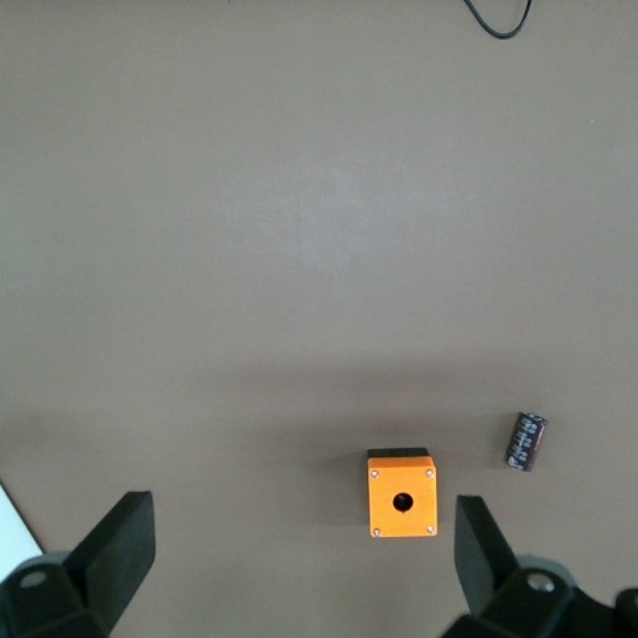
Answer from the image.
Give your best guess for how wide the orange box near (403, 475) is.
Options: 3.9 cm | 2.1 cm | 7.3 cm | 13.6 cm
7.3 cm
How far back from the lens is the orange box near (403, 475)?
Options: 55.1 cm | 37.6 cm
55.1 cm
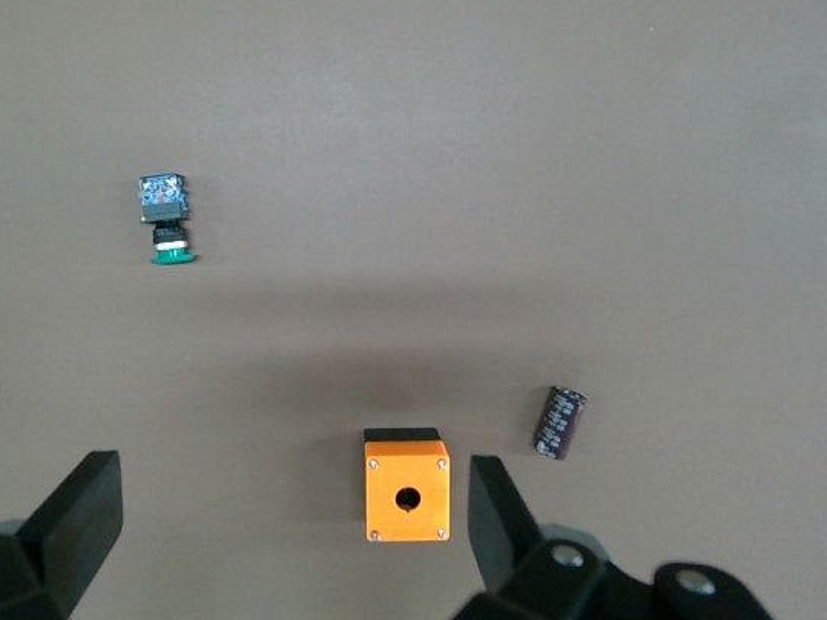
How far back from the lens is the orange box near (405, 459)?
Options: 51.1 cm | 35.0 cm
51.1 cm
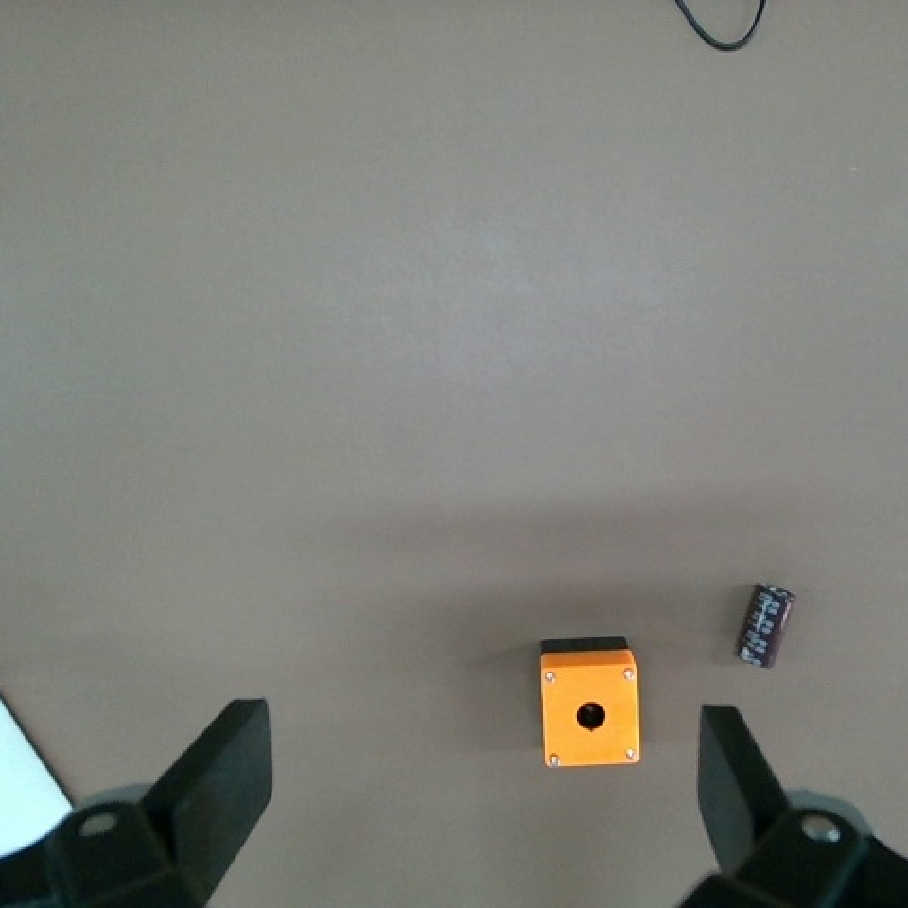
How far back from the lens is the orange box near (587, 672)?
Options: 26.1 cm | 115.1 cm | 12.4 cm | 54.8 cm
54.8 cm
